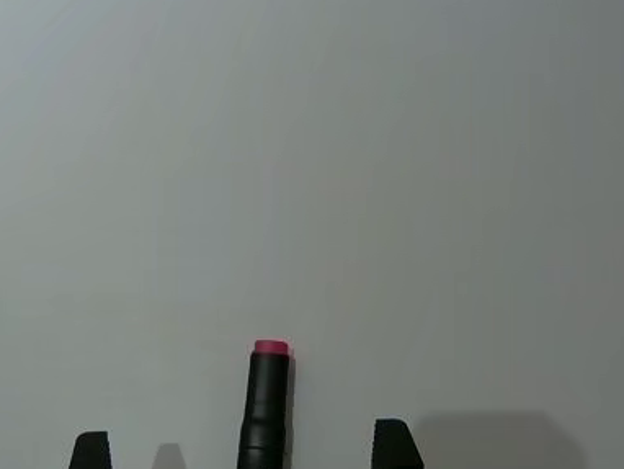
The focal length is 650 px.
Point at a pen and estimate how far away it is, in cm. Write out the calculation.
Location: (258, 461)
Edges: (238, 457), (286, 462)
Apparent size = sqrt((286 - 238)^2 + (462 - 457)^2) = 48 px
Actual size: about 1.5 cm
Depth = focal length * actual size / apparent size = 650 * 1.5 / 48 = 20.3 cm
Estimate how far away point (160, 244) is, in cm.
26.1
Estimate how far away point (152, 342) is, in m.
0.246
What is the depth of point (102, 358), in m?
0.245
